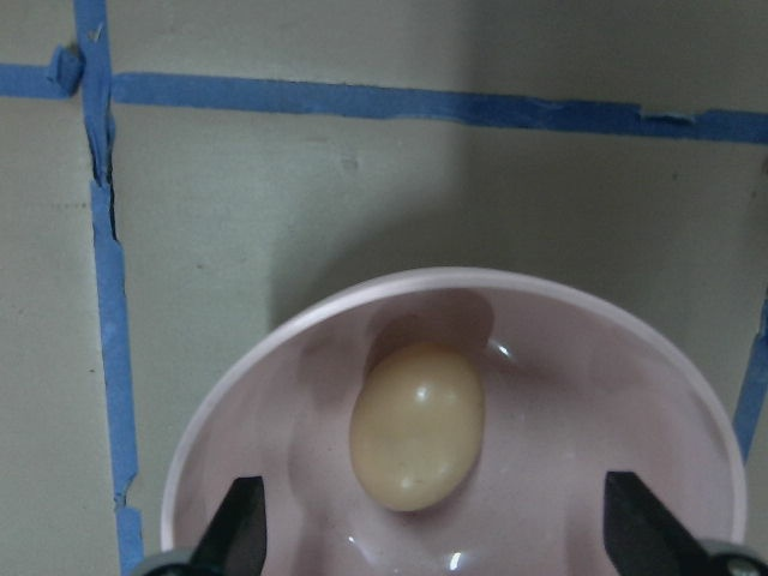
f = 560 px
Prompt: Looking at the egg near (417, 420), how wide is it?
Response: Probably around 43 mm.

